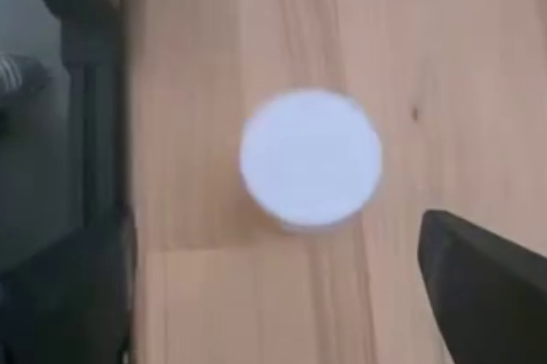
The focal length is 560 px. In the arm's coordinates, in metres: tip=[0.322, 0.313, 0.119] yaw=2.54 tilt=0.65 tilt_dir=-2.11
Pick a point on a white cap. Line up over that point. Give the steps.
White cap: at (311, 144)
Where the gripper would land: (263, 281)
Error right in the picture ≈ 0.015 m
Error up in the picture ≈ 0.040 m
Picture right, in the arm's axes = (cos(yaw), sin(yaw)) = (cos(2.54), sin(2.54)) = (-0.824, 0.566)
Picture up, in the arm's axes = (-sin(yaw), cos(yaw)) = (-0.566, -0.824)
Move = error right × picture right + error up × picture up = 0.015 × (-0.824, 0.566) + 0.040 × (-0.566, -0.824) = (-0.035, -0.024) m
New position = tip + move = (0.322, 0.313) + (-0.035, -0.024) = (0.287, 0.289) m
Length of the move = √((-0.035)² + (-0.024)²) = 0.042 m
Lined up before moving (within 0.02 m)? 0.042 ≥ 0.02, so no
